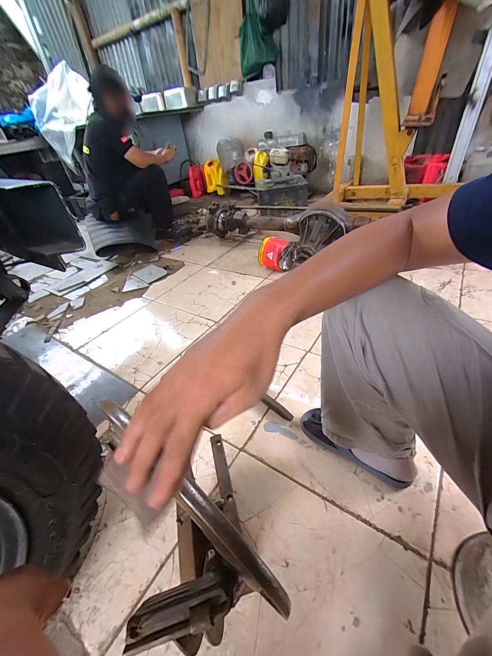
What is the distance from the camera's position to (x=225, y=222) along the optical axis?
175.8 cm

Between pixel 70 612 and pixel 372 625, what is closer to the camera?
pixel 372 625

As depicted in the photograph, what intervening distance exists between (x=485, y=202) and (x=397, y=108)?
174.5cm

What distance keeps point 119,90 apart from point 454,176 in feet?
6.929

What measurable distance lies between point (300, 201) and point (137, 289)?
141.0 cm

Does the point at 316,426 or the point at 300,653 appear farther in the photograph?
the point at 316,426

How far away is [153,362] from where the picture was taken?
979 mm

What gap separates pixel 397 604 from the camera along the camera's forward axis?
0.433 metres

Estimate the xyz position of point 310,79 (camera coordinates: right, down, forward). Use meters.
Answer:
(0.460, -1.768, 1.921)

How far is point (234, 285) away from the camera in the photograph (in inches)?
54.14

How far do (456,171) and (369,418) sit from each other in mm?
2114

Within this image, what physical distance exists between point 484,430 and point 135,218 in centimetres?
201.0

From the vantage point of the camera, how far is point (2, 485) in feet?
1.063

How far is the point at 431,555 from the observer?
1.555ft

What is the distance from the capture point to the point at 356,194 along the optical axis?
6.425ft

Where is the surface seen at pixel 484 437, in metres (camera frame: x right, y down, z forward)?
(0.284, 0.130, 0.320)

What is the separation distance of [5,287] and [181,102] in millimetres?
2348

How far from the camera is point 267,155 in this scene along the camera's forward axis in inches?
91.88

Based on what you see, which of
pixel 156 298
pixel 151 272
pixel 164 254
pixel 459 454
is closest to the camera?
pixel 459 454

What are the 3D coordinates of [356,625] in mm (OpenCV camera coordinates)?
(172, 463, 419)

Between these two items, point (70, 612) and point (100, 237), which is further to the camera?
point (100, 237)

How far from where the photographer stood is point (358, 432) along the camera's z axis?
506 millimetres

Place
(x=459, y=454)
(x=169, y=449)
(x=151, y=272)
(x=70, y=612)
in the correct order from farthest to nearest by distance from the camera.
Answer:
(x=151, y=272)
(x=70, y=612)
(x=459, y=454)
(x=169, y=449)
